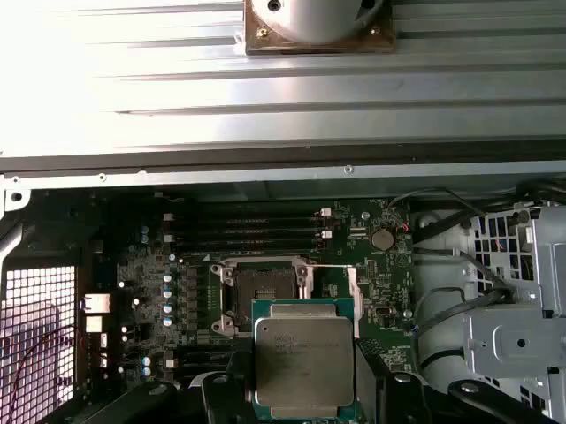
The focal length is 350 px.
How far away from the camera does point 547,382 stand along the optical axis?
0.246 metres

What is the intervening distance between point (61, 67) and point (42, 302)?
0.252 m

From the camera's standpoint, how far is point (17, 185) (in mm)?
194

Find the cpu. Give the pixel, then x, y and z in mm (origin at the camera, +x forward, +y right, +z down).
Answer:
(302, 358), at (150, 9, 61)

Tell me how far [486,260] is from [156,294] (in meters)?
0.312

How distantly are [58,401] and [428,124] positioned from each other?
414 mm

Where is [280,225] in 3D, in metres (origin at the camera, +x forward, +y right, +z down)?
(0.338, -0.002, 0.009)

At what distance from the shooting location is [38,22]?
0.373 metres

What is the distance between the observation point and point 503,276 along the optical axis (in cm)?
29.4

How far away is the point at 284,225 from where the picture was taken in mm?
338

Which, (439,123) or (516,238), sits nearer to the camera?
(516,238)

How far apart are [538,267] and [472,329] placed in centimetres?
6.8

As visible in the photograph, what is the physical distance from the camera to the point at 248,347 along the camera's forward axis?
0.489ft

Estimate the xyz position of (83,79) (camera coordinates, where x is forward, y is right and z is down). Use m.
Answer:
(0.364, -0.210, -0.145)

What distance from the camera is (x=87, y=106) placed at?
36.1cm

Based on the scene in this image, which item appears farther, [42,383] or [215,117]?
[215,117]

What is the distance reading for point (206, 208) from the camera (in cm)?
34.3

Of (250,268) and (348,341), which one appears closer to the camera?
(348,341)
